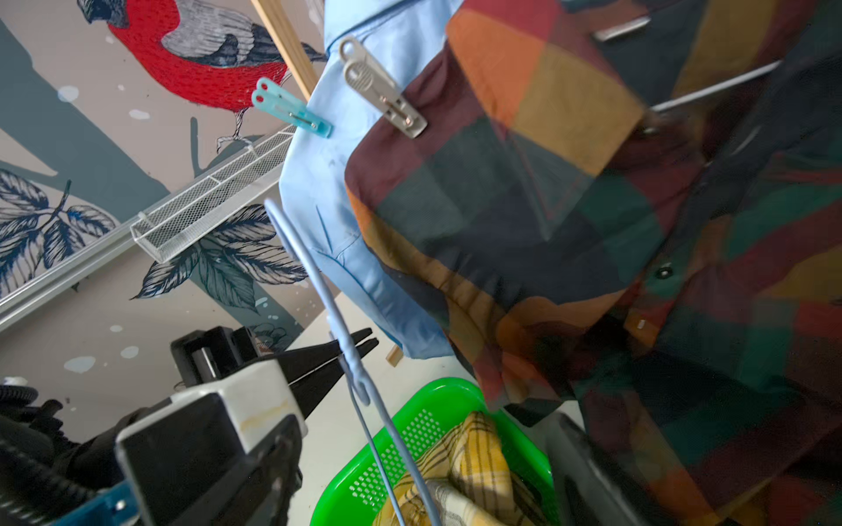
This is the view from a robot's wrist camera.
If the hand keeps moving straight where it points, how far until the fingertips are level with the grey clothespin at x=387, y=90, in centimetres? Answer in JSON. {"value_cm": 10.5}
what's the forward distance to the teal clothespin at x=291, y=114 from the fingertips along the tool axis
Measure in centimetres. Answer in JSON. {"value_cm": 18.0}
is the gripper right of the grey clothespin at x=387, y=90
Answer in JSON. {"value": true}
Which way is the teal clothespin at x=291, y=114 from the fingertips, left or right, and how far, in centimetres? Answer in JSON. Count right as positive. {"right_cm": -10.1}
